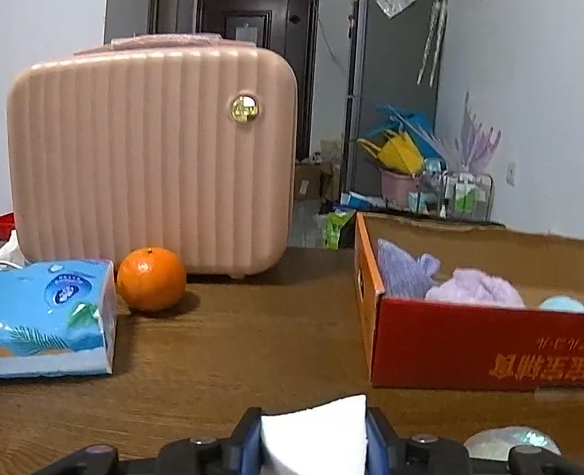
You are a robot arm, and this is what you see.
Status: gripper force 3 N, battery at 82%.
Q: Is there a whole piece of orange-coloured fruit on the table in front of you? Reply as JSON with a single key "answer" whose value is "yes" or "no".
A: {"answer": "yes"}
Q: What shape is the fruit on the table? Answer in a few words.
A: Round, like a ball.
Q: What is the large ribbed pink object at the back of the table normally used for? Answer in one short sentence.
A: It is normally used to carry clothes and belongings when travelling.
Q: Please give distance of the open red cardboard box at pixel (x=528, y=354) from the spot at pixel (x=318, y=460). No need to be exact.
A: 249 millimetres
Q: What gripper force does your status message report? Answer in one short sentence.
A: The reported gripper force is 3 N.
